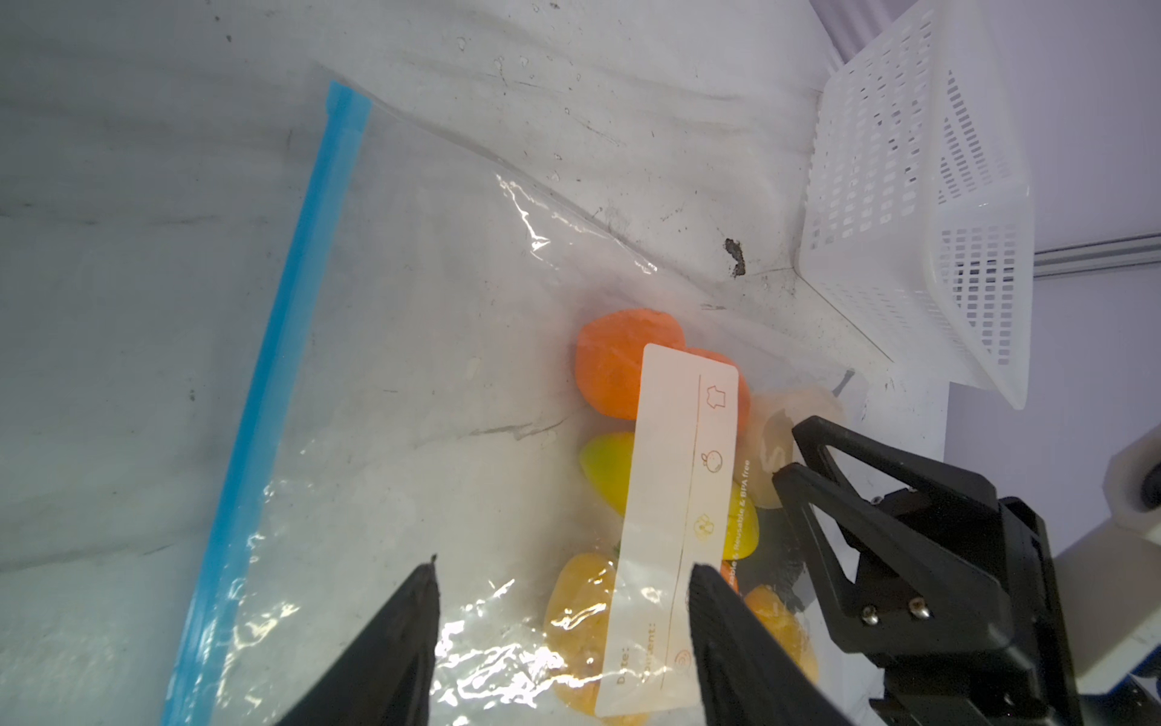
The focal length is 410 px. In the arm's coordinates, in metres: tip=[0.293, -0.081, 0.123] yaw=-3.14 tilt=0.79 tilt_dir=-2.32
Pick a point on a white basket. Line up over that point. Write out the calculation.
White basket: at (910, 188)
Spot straight below the gripper: (429, 499)
Offset right in the picture ≈ 0.284 m
Offset up in the picture ≈ 0.172 m
Picture right, in the arm's axes = (cos(yaw), sin(yaw)) = (cos(-3.14), sin(-3.14)) = (-1.000, -0.002)
Picture up, in the arm's axes = (-sin(yaw), cos(yaw)) = (0.002, -1.000)
Move = offset right × picture right + offset up × picture up = 0.284 × (-1.000, -0.002) + 0.172 × (0.002, -1.000) = (-0.284, -0.173) m
Target = tip + move = (0.293, -0.081) + (-0.284, -0.173) = (0.009, -0.254) m
Length of the move = √((-0.284)² + (-0.173)²) = 0.333 m
Already lined up (within 0.02 m)? 0.333 ≥ 0.02, so no
